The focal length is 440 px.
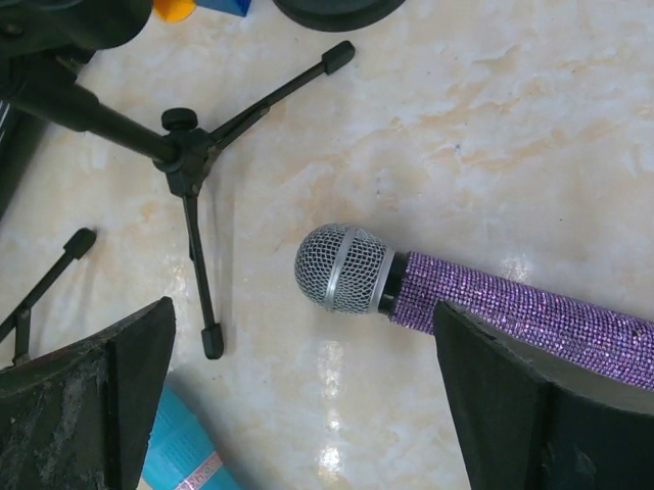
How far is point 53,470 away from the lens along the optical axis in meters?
0.076

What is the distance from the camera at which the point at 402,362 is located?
26.7 cm

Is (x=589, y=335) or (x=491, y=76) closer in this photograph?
(x=589, y=335)

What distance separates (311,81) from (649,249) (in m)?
0.221

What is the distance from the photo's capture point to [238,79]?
0.296m

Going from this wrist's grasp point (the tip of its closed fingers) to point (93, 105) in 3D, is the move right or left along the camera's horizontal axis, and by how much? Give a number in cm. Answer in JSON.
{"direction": "left", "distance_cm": 8.9}

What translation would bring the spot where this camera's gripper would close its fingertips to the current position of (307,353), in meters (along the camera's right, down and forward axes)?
(-0.005, 0.047, 0.129)

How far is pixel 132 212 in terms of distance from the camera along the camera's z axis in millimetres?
305

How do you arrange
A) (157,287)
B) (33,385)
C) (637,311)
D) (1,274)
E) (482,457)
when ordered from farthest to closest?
(1,274), (157,287), (637,311), (482,457), (33,385)

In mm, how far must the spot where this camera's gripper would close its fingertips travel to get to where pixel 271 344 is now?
143

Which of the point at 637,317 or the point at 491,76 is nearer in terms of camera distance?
the point at 637,317

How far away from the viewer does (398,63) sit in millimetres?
276

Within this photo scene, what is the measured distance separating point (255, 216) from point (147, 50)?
14.6cm

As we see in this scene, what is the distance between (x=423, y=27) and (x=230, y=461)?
0.993ft

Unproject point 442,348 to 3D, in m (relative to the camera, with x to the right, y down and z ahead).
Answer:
(0.036, 0.032, 0.139)

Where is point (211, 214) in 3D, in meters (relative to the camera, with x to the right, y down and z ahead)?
(-0.078, -0.020, 0.294)

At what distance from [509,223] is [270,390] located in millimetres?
179

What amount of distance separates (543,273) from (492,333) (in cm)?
16.6

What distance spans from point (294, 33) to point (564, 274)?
0.224 metres

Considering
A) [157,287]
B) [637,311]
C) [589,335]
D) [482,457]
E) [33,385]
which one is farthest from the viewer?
[157,287]

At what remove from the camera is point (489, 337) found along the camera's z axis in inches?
4.24

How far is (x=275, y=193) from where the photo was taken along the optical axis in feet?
0.941

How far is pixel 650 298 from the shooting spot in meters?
0.245

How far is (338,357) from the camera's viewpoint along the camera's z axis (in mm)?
274

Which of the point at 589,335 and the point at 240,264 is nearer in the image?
the point at 589,335

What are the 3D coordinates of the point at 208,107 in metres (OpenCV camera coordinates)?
(-0.081, -0.093, 0.298)

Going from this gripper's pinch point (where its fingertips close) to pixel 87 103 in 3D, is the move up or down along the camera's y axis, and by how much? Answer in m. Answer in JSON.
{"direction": "up", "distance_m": 0.079}
